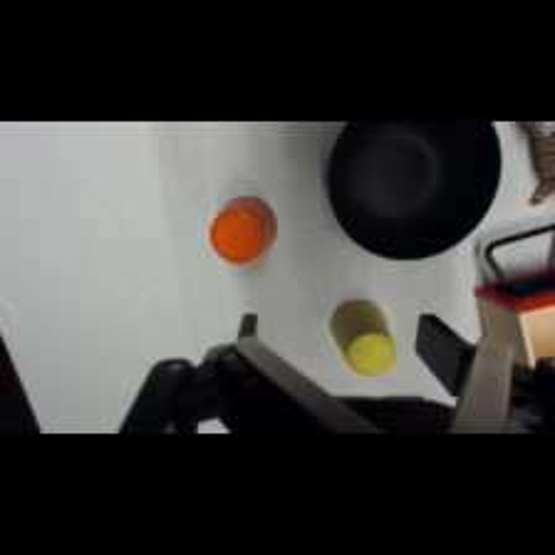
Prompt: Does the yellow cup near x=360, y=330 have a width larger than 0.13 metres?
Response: no

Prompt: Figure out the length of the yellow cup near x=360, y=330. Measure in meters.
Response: about 0.097 metres

